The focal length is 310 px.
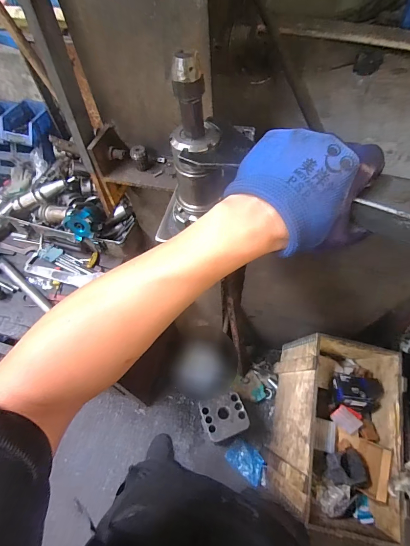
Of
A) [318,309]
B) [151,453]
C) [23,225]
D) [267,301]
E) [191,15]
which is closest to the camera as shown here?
[191,15]

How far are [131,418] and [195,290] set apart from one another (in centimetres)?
129.5

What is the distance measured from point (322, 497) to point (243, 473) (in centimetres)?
37.4

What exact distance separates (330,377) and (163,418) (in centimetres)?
71.7

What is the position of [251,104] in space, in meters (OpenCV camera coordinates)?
(0.111, -0.400, 0.728)

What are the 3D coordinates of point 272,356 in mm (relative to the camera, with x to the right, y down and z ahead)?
(308, 384, 1403)

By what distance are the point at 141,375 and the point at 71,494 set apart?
19.55 inches

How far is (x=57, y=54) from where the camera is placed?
453 millimetres

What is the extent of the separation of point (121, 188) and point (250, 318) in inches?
28.68

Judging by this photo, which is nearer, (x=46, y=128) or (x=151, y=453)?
(x=46, y=128)

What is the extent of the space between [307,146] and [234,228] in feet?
0.276

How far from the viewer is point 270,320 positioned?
113.9 cm

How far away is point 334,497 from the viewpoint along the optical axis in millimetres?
899

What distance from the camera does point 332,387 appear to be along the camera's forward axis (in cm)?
105.0

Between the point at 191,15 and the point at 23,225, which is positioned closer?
the point at 191,15

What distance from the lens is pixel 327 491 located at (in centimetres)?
90.5

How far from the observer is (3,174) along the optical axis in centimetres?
103.3

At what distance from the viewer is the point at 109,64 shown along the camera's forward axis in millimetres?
483

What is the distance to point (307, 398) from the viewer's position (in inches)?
37.91

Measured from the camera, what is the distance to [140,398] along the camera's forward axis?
4.456ft

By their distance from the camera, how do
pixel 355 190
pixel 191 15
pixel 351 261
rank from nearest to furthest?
pixel 355 190, pixel 191 15, pixel 351 261

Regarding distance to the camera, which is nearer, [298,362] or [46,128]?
[46,128]

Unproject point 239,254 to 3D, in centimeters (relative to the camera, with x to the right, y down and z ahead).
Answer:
(2.8, -1.5, 25.1)
